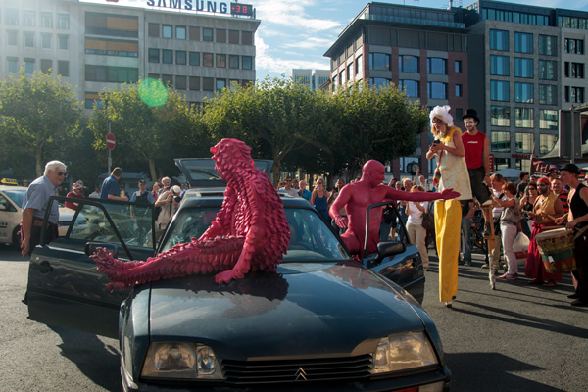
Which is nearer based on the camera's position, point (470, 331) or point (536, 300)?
point (470, 331)

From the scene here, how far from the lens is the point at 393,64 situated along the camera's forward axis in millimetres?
58969

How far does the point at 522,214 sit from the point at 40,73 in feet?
133

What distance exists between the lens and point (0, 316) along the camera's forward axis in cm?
612

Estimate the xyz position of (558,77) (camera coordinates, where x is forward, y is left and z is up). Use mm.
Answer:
(65000, -33836, 15129)

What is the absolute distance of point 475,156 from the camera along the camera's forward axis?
6668mm

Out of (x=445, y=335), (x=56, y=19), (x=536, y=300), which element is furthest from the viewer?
(x=56, y=19)

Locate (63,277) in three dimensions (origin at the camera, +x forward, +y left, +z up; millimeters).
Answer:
(4180, 1901, -674)

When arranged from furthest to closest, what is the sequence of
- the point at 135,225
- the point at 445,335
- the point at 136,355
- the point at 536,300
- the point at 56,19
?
1. the point at 56,19
2. the point at 536,300
3. the point at 445,335
4. the point at 135,225
5. the point at 136,355

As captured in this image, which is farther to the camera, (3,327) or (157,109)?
(157,109)

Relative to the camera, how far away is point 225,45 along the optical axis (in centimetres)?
6184

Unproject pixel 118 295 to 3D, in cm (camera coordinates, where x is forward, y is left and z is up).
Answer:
(388, 135, -76)

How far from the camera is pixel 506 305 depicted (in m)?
6.85

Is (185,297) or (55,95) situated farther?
(55,95)

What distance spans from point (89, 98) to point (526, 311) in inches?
2286

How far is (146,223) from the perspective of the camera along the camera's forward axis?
14.0ft

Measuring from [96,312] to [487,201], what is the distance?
16.6 feet

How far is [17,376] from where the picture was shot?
4.07m

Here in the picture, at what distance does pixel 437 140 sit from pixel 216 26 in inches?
2363

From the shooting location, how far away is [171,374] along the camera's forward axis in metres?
2.28

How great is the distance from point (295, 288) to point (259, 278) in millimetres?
273

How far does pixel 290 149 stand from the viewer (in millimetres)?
38781

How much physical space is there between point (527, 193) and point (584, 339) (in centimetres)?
638
